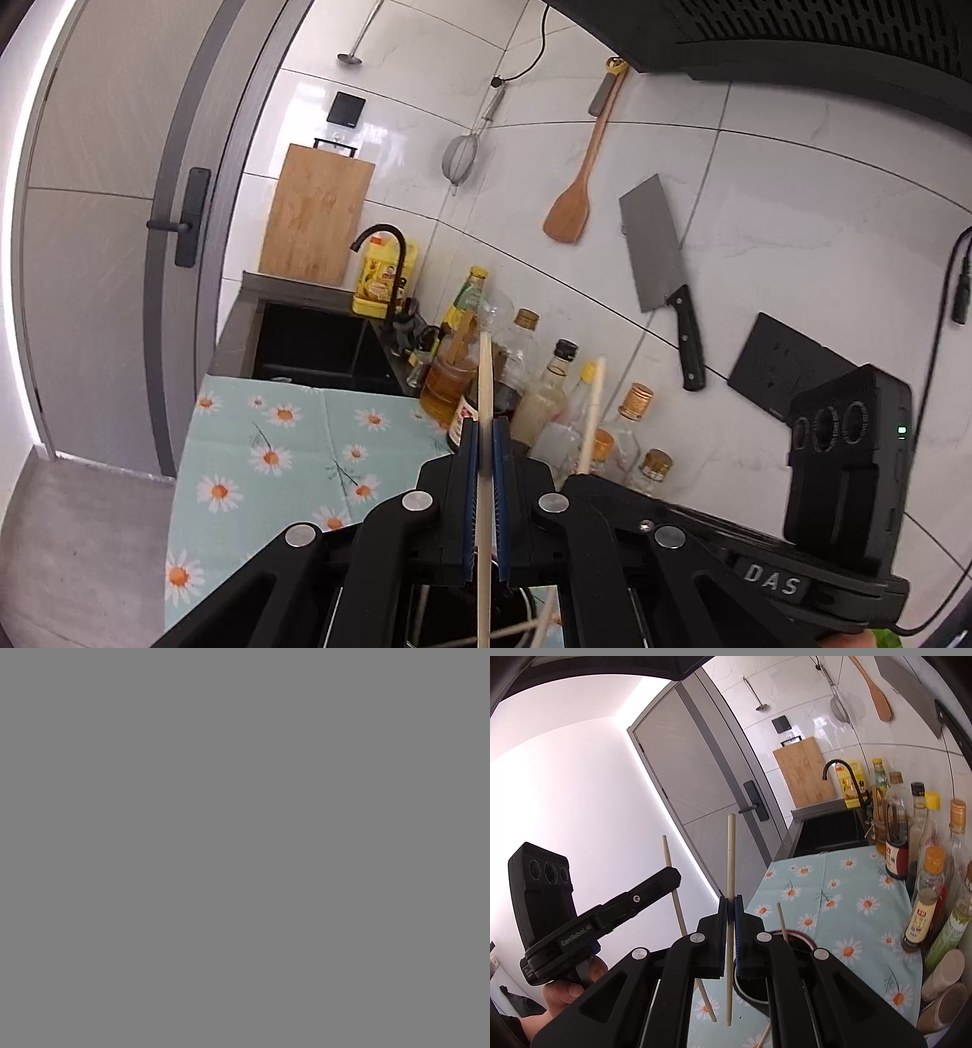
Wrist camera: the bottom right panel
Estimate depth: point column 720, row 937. ~8.0 cm
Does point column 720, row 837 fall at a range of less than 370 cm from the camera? yes
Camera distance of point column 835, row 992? ~4.4 cm
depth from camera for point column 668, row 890 ~14.1 cm
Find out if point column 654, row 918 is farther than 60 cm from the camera yes
